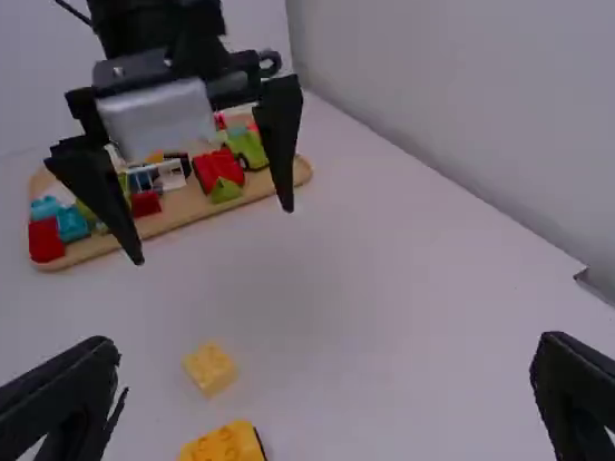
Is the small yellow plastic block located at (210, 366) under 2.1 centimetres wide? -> no
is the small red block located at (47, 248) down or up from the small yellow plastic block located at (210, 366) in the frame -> up
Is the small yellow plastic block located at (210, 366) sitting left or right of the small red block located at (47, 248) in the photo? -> right
